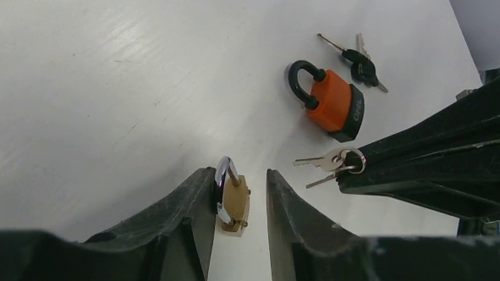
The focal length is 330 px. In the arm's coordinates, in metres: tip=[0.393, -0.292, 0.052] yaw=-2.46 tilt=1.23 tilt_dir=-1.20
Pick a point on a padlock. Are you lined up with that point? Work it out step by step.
Padlock: pixel (233, 201)
Spot straight below the gripper: (191, 180)
Gap right in the picture: about 0.014 m
Gap up in the picture: about -0.011 m
Picture right, in the arm's axes = (cos(yaw), sin(yaw)) = (cos(-2.46), sin(-2.46)) = (-0.777, -0.630)
Picture up, in the arm's axes = (-sin(yaw), cos(yaw)) = (0.630, -0.777)
Move = gap right * picture right + gap up * picture up = 0.014 * (-0.777, -0.630) + (-0.011) * (0.630, -0.777) = (-0.018, 0.000) m
Target = tip + move = (0.393, -0.292) + (-0.018, 0.000) = (0.375, -0.292) m
Length of the move = sqrt((-0.018)^2 + 0.000^2) = 0.018 m
Lined up (within 0.02 m)? 0.018 < 0.02, so yes
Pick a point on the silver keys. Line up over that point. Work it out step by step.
Silver keys: pixel (325, 161)
Spot straight below the gripper: (191, 180)
Gap right in the picture: about 0.046 m
Gap up in the picture: about 0.009 m
Picture right, in the arm's axes = (cos(yaw), sin(yaw)) = (cos(-2.46), sin(-2.46)) = (-0.777, -0.630)
Picture up, in the arm's axes = (-sin(yaw), cos(yaw)) = (0.630, -0.777)
Move = gap right * picture right + gap up * picture up = 0.046 * (-0.777, -0.630) + 0.009 * (0.630, -0.777) = (-0.030, -0.036) m
Target = tip + move = (0.393, -0.292) + (-0.030, -0.036) = (0.363, -0.328) m
Length of the move = sqrt((-0.030)^2 + (-0.036)^2) = 0.047 m
Lined up already (within 0.02 m)? 0.047 >= 0.02, so no
